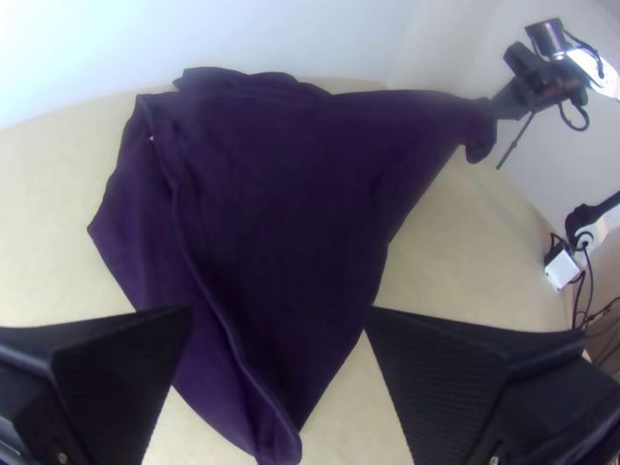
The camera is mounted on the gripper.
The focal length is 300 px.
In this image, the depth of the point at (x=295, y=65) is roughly 29 in.
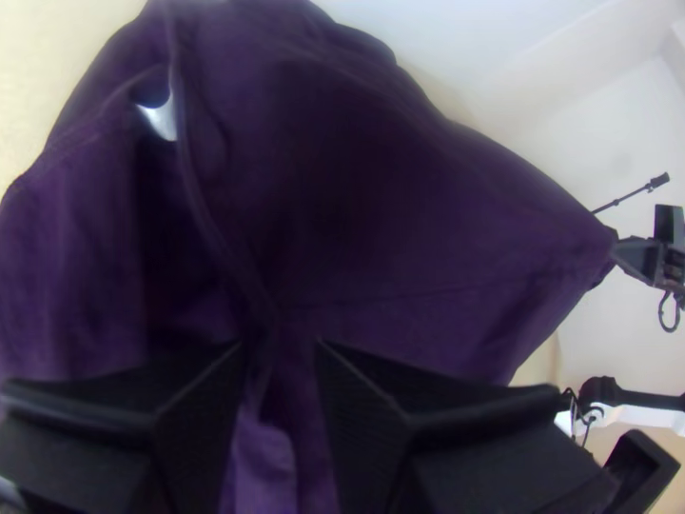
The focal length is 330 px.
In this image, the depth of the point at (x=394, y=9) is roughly 20 in.
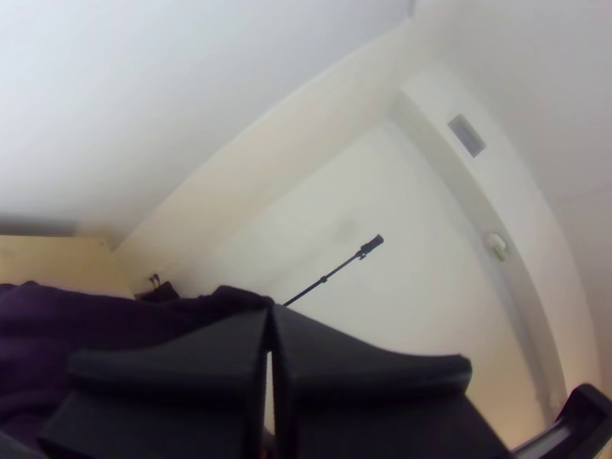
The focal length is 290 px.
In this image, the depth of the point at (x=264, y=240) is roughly 74 in.
